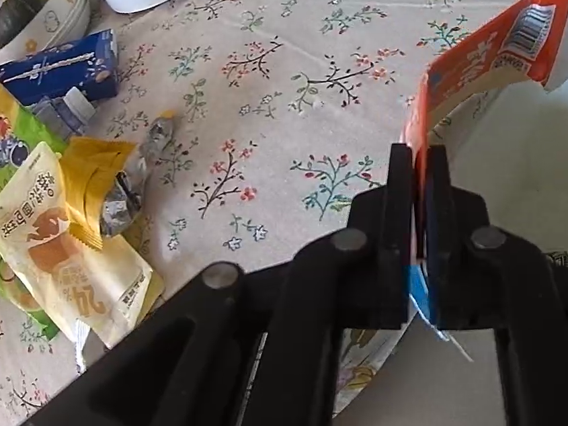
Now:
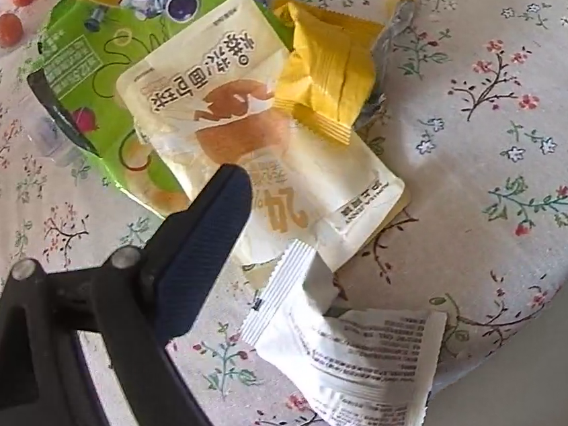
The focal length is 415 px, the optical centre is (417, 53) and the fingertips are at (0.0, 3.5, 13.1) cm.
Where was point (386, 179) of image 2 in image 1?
[146, 272]
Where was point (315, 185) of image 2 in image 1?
[103, 282]
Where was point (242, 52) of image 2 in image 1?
[48, 187]
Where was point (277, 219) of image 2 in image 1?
[82, 308]
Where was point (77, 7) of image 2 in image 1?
out of view
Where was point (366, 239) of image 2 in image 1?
[137, 318]
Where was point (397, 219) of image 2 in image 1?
[156, 303]
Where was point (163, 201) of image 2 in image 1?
[25, 302]
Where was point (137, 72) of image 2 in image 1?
out of view
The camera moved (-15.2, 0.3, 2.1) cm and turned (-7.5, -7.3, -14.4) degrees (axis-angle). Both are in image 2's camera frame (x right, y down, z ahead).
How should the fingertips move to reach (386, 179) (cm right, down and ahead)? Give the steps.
Match in image 1: (146, 272)
Lens distortion: too large to triangulate
Estimated depth ≈ 20.4 cm
Right of the camera ≈ -1.6 cm
Down from the camera ≈ 6.4 cm
From the fingertips = (right, down, depth) − fingertips = (-1.6, 6.4, 20.4) − (0.0, 3.5, 13.1) = (-1.6, 2.9, 7.3) cm
Is that point where the fingertips would close? no
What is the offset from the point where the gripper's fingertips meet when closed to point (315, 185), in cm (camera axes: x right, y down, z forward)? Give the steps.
Match in image 1: (103, 282)
Lens distortion: too large to triangulate
Estimated depth ≈ 19.5 cm
Right of the camera ≈ -5.1 cm
Down from the camera ≈ 6.6 cm
From the fingertips = (right, down, depth) − fingertips = (-5.1, 6.6, 19.5) − (0.0, 3.5, 13.1) = (-5.1, 3.1, 6.4) cm
Is that point where the fingertips would close? no
